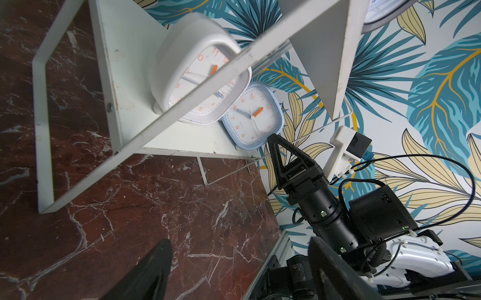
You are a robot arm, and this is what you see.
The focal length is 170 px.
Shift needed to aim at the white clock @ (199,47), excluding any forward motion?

3.2 centimeters to the left and 9.5 centimeters up, roughly.

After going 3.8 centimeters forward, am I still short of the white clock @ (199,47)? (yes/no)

yes

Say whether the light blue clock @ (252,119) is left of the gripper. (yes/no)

no

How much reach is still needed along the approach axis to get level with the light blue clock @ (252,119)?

Around 21.7 centimeters to go.

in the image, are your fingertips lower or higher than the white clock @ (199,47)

The fingertips are lower in the image.

